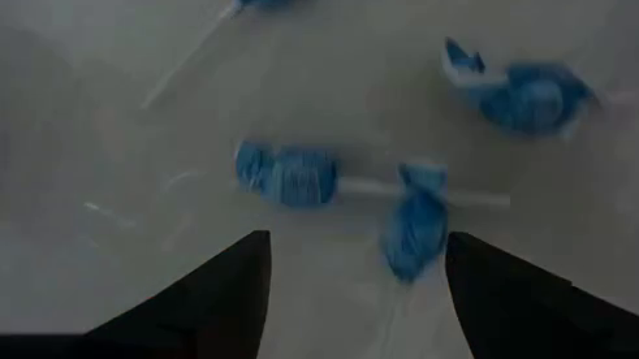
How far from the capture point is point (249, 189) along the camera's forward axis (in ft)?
0.507

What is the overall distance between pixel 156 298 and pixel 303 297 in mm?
95

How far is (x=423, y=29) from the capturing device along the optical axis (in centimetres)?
13.3

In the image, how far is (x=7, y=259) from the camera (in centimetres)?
19.0

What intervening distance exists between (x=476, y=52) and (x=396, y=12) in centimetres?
2.9

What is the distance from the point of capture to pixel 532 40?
0.415ft

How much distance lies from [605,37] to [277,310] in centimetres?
14.2

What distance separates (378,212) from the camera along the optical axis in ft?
0.479

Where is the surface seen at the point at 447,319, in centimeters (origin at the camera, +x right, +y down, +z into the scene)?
(4.5, 4.9, 14.6)

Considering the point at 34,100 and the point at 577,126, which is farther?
the point at 34,100

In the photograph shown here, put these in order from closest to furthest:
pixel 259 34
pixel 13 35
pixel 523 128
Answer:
1. pixel 523 128
2. pixel 259 34
3. pixel 13 35

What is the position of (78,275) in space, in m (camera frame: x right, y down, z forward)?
(-0.104, 0.041, 0.181)

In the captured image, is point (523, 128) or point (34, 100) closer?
point (523, 128)

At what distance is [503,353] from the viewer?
7.9 centimetres

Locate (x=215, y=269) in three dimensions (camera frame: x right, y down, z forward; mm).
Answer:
(-20, 17, 81)

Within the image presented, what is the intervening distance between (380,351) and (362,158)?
7.2cm

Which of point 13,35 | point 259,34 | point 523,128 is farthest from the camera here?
point 13,35

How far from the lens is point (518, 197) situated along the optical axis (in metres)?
0.134

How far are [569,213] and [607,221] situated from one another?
0.011m

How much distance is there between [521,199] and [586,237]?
2.3cm

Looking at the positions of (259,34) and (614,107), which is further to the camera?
(259,34)

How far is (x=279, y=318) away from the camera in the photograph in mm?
162

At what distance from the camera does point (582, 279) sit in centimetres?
13.4
